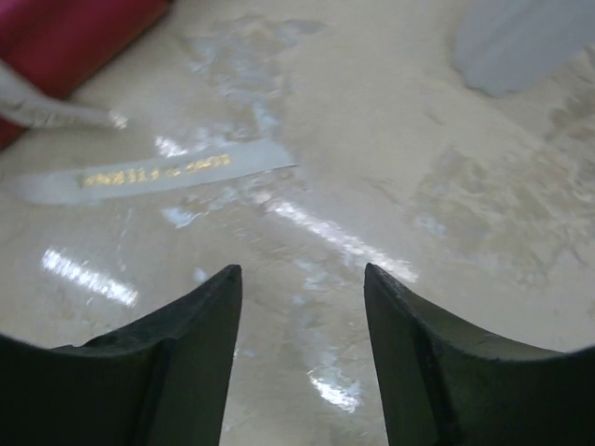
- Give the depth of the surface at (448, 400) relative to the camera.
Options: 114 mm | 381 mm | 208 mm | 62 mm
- 62 mm
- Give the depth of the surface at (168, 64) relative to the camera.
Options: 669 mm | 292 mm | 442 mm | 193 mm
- 292 mm
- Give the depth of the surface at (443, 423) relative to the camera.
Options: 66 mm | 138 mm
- 66 mm
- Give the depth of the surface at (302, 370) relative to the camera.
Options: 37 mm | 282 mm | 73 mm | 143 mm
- 282 mm
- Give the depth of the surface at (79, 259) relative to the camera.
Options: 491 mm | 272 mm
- 272 mm
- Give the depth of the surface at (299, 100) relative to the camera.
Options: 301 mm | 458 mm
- 301 mm
